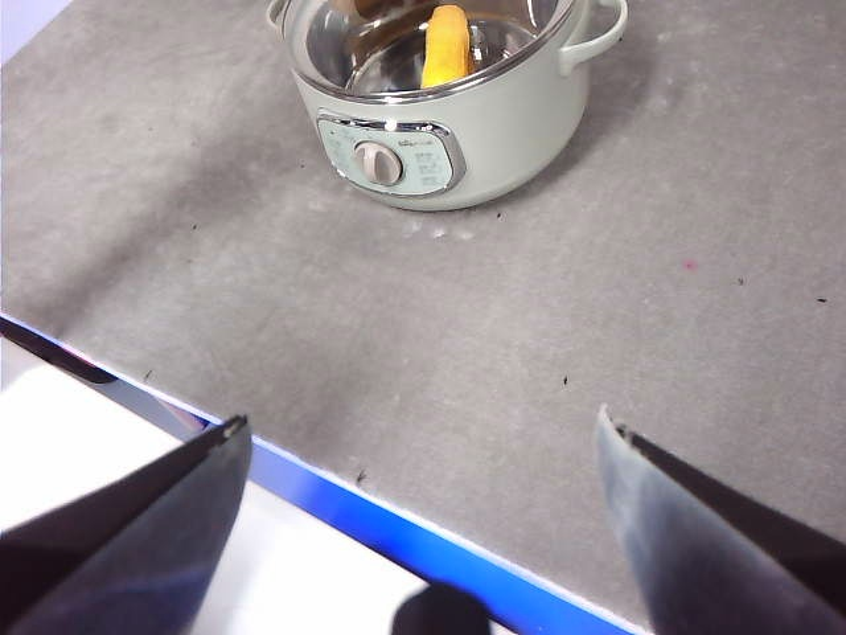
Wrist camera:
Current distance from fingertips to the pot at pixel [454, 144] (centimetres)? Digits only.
35.0
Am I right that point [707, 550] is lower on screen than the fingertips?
yes
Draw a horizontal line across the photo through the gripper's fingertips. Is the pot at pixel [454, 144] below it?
no
